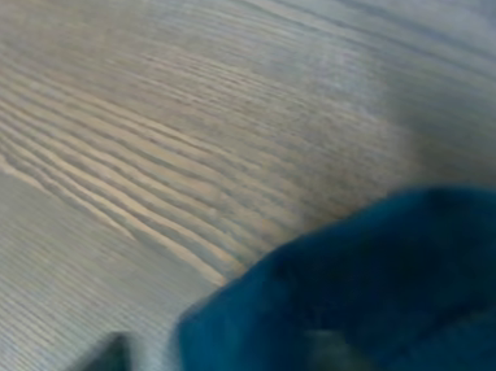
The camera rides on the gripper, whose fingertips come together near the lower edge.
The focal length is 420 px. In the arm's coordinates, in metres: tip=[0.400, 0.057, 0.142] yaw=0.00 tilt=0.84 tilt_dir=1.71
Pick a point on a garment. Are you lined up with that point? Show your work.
Garment: pixel (470, 282)
Going straight down, the gripper lands at: (263, 362)
Gap right in the picture ≈ 0.112 m
Gap up in the picture ≈ 0.041 m
Picture right, in the arm's axes = (cos(yaw), sin(yaw)) = (cos(0.00), sin(0.00)) = (1.000, 0.000)
Picture up, in the arm's axes = (-sin(yaw), cos(yaw)) = (0.000, 1.000)
Move = gap right × picture right + gap up × picture up = 0.112 × (1.000, 0.000) + 0.041 × (0.000, 1.000) = (0.112, 0.041) m
New position = tip + move = (0.400, 0.057) + (0.112, 0.041) = (0.512, 0.098) m
Length of the move = √(0.112² + 0.041²) = 0.119 m
Lined up (within 0.02 m)? 0.119 ≥ 0.02, so no
